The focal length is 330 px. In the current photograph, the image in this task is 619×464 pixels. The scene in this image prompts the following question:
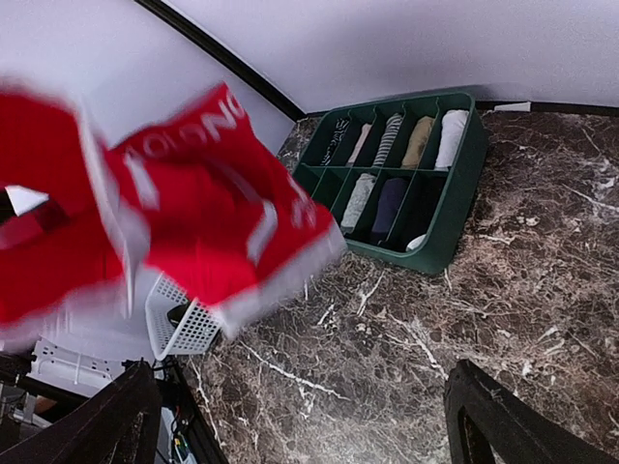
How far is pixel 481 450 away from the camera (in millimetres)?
74

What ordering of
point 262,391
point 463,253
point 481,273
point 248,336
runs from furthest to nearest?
point 248,336, point 262,391, point 463,253, point 481,273

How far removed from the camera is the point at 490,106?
17.00 inches

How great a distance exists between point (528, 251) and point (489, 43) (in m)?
0.275

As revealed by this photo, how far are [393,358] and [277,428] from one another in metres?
0.215

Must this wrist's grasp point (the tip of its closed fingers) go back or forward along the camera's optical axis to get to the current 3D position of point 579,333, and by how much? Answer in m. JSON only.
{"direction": "forward", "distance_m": 0.135}

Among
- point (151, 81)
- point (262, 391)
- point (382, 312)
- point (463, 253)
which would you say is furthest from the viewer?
point (151, 81)

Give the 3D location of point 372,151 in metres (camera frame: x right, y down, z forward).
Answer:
(0.113, -0.126, 0.499)

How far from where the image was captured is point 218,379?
0.596 meters

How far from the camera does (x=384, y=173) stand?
44.0cm

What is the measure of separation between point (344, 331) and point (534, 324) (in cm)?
25.2

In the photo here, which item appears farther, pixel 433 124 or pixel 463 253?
pixel 433 124

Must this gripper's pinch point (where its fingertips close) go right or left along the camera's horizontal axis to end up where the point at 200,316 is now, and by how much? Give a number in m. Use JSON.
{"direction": "left", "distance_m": 0.194}

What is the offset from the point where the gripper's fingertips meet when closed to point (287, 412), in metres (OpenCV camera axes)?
(-0.019, 0.215, 0.349)

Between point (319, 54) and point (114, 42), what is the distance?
1.613ft

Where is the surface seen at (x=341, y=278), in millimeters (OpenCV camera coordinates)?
(62, 71, 495)

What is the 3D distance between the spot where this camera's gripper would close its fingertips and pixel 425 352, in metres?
0.302

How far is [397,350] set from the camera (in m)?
0.373

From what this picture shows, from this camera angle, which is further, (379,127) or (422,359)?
(379,127)

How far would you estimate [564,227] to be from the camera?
28.2 centimetres

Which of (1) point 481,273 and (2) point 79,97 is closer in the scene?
(1) point 481,273

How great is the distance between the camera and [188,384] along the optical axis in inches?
26.09

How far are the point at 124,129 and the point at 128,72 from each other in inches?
5.54

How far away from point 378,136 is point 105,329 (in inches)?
31.03

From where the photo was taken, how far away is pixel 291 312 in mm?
538

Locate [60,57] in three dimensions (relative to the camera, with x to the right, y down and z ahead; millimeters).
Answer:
(-554, -403, 551)

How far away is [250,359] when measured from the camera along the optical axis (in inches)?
21.88
